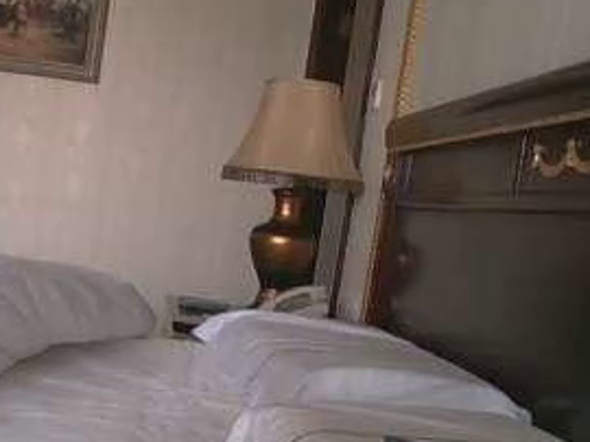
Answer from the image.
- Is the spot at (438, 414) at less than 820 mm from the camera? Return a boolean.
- false
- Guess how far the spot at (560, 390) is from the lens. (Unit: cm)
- about 130.2 cm
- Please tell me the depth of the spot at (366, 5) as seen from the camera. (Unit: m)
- about 2.894 m
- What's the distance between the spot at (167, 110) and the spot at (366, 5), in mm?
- about 1238 mm
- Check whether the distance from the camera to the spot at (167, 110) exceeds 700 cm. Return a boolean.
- false
